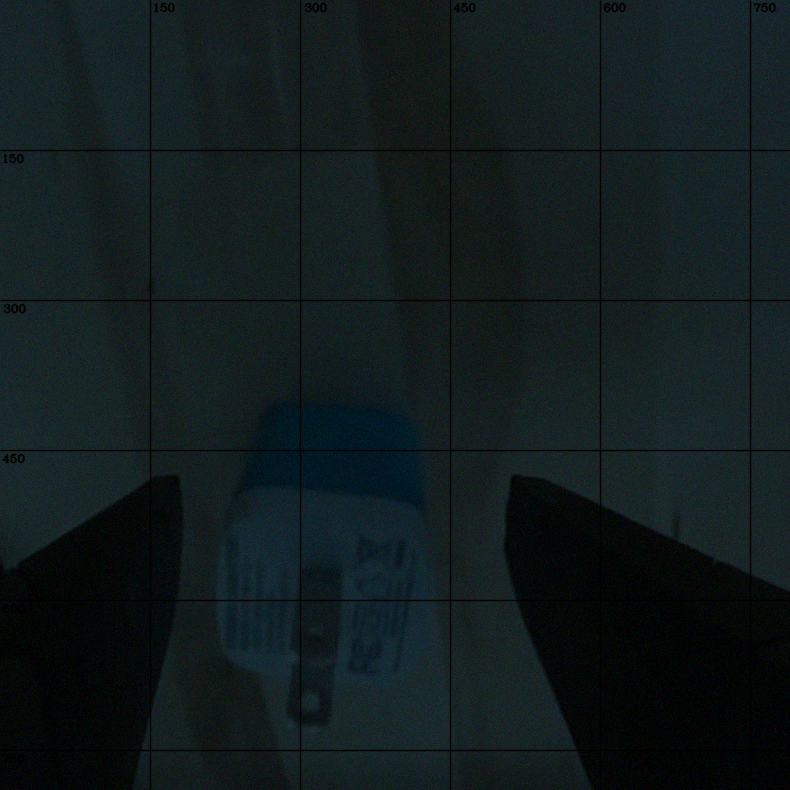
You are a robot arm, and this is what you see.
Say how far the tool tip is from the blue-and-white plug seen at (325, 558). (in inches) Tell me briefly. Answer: The gap from the gripper tips to the blue-and-white plug seen at (325, 558) is around 0.4in.
